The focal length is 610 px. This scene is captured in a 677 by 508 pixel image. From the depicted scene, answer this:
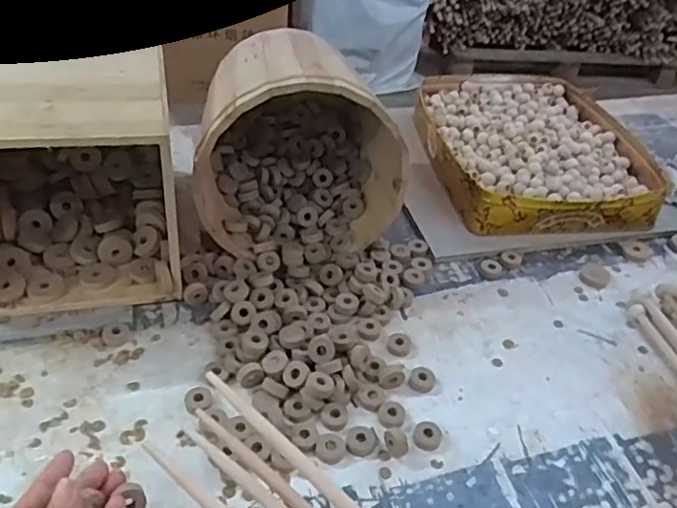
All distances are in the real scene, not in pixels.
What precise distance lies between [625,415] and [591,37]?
2364 millimetres

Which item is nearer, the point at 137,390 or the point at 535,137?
the point at 137,390

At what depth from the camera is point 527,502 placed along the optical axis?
51.0 centimetres

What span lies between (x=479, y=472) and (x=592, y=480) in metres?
0.099

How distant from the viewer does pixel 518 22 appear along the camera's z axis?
248.6cm

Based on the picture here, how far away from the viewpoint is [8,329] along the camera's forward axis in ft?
1.966

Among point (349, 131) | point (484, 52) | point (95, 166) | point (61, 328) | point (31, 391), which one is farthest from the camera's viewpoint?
point (484, 52)

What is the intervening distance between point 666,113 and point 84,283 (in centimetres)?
101.9

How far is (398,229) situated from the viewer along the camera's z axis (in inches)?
31.34

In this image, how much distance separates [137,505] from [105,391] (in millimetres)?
161

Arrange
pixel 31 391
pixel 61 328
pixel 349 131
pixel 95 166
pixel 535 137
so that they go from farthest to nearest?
pixel 535 137 > pixel 349 131 > pixel 95 166 > pixel 61 328 > pixel 31 391

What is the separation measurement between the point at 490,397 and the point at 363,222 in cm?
25.3

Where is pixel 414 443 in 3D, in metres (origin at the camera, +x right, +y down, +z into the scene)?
(0.069, 0.170, 0.546)

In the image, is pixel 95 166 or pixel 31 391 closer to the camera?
pixel 31 391

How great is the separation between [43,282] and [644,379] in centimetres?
62.8

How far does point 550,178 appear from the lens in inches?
31.73

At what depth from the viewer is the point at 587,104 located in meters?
0.978

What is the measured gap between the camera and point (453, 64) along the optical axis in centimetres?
257.8

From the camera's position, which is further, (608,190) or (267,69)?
(608,190)

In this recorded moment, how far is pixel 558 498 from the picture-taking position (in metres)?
0.516

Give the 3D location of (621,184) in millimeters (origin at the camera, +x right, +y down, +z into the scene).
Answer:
(386, -94, 829)

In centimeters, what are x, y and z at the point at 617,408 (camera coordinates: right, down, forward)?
(27.3, 15.1, 59.6)

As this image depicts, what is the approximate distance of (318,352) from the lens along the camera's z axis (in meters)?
0.584
